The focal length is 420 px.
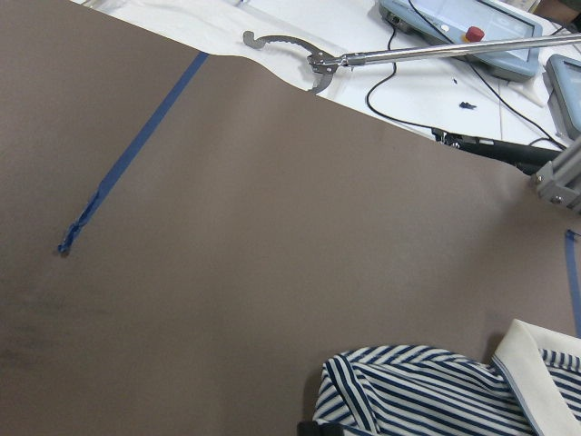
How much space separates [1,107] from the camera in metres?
0.34

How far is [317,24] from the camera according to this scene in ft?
2.31

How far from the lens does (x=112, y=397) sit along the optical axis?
0.798ft

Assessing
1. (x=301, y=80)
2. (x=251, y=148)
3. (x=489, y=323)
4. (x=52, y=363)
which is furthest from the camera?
(x=301, y=80)

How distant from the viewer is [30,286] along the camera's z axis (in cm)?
26.8

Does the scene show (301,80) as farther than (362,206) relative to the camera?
Yes

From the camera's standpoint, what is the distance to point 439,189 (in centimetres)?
40.2

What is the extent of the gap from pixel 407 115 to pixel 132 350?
51.4cm

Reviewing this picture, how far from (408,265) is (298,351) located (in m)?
0.12

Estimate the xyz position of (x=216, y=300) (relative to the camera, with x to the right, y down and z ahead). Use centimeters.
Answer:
(-5.1, 5.5, 29.1)

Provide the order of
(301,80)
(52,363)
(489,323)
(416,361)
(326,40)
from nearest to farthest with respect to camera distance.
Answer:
(52,363)
(416,361)
(489,323)
(301,80)
(326,40)

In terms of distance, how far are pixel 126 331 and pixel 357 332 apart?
155mm

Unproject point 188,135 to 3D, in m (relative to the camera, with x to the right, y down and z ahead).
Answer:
(-0.089, -0.074, 0.368)

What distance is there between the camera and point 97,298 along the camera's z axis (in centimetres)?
27.3

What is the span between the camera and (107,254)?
291 millimetres

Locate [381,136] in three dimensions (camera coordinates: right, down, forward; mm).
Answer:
(92, -85, 426)

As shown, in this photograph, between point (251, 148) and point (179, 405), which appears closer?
point (179, 405)

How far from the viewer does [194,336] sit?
273 millimetres

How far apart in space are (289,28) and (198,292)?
1.741ft

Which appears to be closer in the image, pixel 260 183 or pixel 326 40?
pixel 260 183

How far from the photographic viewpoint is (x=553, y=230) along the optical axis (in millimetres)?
405

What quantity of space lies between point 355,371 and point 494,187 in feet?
0.83

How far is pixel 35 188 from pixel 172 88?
15.4cm
